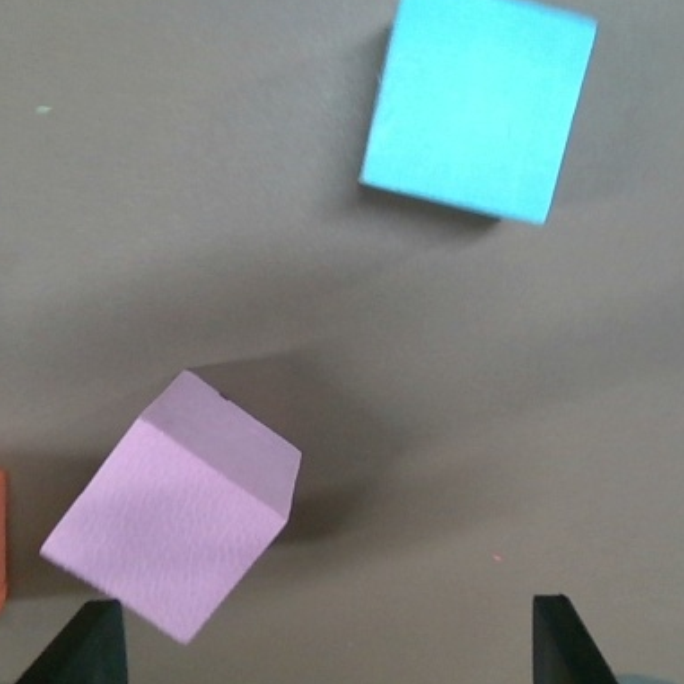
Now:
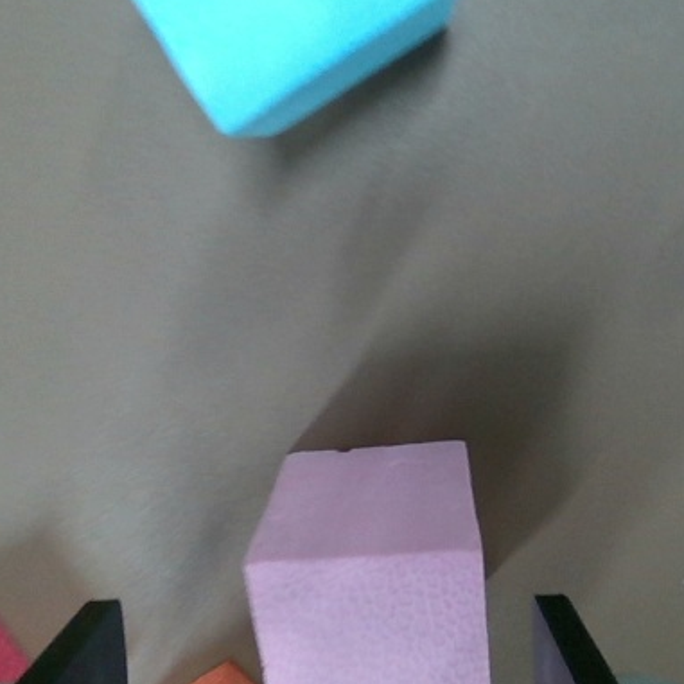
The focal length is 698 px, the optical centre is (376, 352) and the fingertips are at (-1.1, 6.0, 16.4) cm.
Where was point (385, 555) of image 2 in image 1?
[229, 480]
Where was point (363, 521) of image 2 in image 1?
[222, 449]
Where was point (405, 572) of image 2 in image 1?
[231, 499]
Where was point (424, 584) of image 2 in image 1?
[236, 515]
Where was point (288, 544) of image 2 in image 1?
[169, 425]
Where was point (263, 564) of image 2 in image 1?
[149, 425]
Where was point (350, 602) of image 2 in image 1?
[182, 492]
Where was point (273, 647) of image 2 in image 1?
[104, 483]
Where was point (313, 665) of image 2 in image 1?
[119, 514]
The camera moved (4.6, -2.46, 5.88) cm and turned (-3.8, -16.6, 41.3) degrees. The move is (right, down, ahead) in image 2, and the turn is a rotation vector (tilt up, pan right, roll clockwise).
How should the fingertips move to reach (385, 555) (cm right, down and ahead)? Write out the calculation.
Match in image 1: (229, 480)
Lens distortion: small
Without the rotation = (229, 480) rotated by (3.8, 16.6, -41.3) degrees = (520, 430)
Disparity in x = 520 - 385 = 135 px
Pixels from centre = 520 - 376 = 144 px
Depth = (focal length * move right - pixels from centre * move ahead) / disparity = (698 * 4.6 - 144 * 5.88) / 135 = (3210.8 - 846.72) / 135 = 2364.08 / 135 = 17.5 cm
Right of the camera = (x - centre x) * depth / focal length = (385 - 376) * 17.5 / 698 = 0.2 cm
Down from the camera = (y - centre y) * depth / focal length = (555 - 352) * 17.5 / 698 = 5.1 cm
From the fingertips = (right, down, depth) - fingertips = (0.2, 5.1, 17.5) - (-1.1, 6.0, 16.4) = (1.3, -0.9, 1.1) cm
Between the fingers? maybe
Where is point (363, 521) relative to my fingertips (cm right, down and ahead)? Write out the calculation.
Match in image 1: (222, 449)
Lens distortion: small
Without the rotation = (222, 449) rotated by (3.8, 16.6, -41.3) degrees = (495, 412)
Disparity in x = 495 - 363 = 132 px
Pixels from centre = 495 - 376 = 119 px
Depth = (focal length * move right - pixels from centre * move ahead) / disparity = (698 * 4.6 - 119 * 5.88) / 132 = (3210.8 - 699.72) / 132 = 2511.08 / 132 = 19.0 cm
Right of the camera = (x - centre x) * depth / focal length = (363 - 376) * 19.0 / 698 = -0.4 cm
Down from the camera = (y - centre y) * depth / focal length = (521 - 352) * 19.0 / 698 = 4.6 cm
From the fingertips = (right, down, depth) - fingertips = (-0.4, 4.6, 19.0) - (-1.1, 6.0, 16.4) = (0.7, -1.4, 2.6) cm
Between the fingers? no
